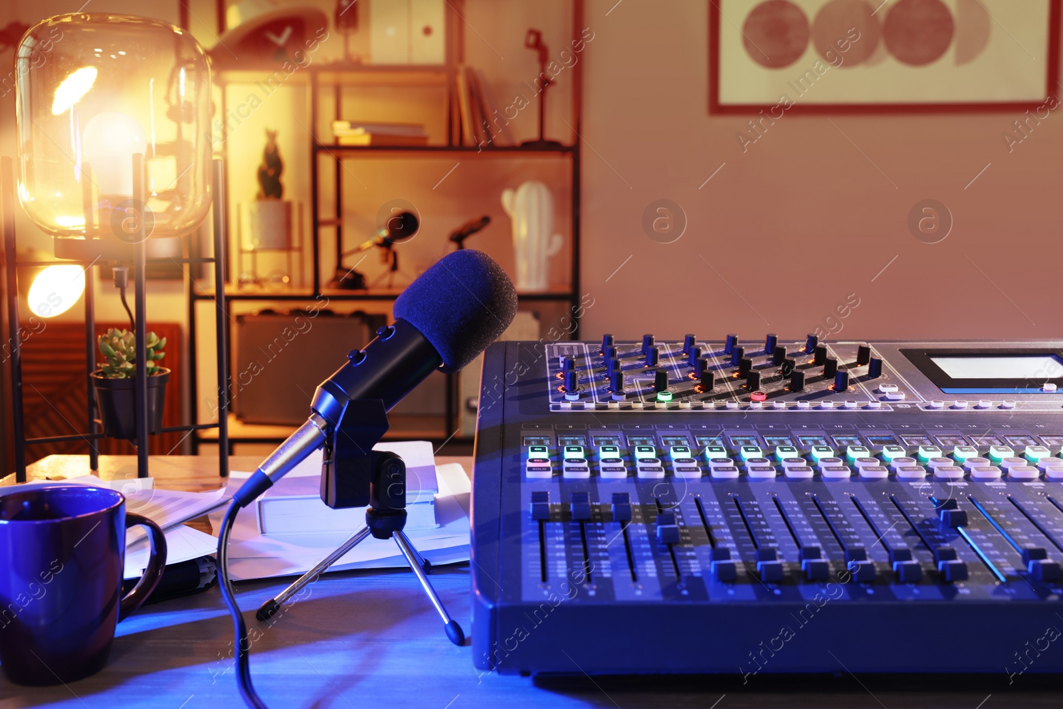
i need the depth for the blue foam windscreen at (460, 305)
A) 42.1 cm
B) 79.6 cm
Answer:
B
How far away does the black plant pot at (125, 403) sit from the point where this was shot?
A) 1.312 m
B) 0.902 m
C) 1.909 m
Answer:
A
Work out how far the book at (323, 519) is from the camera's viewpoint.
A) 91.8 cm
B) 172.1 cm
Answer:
A
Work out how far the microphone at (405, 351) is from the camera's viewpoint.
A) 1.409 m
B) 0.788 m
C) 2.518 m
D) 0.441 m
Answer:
B
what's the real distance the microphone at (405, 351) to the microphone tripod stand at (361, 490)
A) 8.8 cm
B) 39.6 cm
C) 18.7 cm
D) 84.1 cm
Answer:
A
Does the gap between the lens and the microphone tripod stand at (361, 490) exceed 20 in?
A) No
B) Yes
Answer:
B
